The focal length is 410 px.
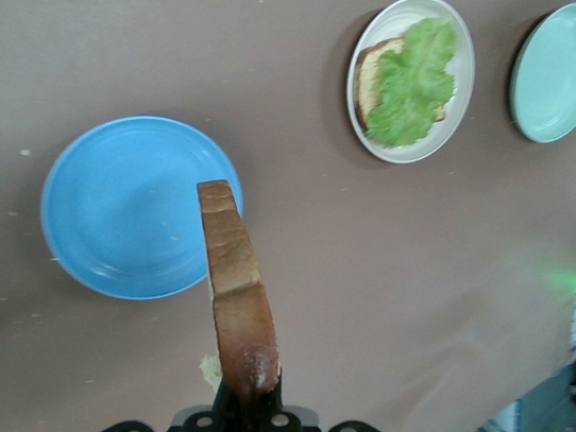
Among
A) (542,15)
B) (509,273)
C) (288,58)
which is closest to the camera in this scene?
(288,58)

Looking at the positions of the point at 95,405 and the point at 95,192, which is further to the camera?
the point at 95,405

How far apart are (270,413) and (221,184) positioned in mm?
122

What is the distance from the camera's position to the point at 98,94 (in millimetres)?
392

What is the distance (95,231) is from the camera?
1.383ft

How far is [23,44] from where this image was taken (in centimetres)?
35.6

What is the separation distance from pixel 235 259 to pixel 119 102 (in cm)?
31.1

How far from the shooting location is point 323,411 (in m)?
0.672

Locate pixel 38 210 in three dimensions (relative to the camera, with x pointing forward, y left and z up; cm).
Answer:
(39.8, 24.6, 0.5)

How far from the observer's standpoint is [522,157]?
27.46 inches

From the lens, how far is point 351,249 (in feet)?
1.945

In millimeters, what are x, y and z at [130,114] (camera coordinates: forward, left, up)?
(410, 157, 102)

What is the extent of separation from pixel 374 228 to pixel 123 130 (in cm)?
36.4

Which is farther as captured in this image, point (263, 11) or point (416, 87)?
point (416, 87)

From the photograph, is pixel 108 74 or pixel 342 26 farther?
pixel 342 26

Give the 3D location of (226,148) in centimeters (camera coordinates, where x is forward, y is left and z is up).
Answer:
(46.5, 6.9, 7.6)

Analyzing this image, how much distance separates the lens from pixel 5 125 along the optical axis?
366 millimetres

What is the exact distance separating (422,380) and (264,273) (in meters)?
0.435

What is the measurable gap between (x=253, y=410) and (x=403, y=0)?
19.15 inches

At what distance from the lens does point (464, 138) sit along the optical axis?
2.053 ft

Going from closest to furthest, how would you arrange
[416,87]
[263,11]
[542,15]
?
1. [263,11]
2. [416,87]
3. [542,15]

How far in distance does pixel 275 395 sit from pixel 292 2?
429 mm

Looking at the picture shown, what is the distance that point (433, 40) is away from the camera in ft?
1.663
